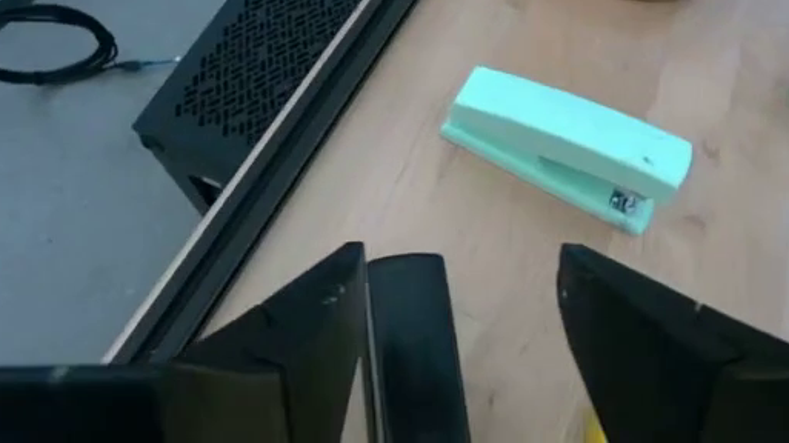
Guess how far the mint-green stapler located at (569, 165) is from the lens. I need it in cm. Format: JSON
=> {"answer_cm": 24.1}
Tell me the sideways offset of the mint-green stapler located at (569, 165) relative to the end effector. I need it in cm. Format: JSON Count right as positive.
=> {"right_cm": 6.6}
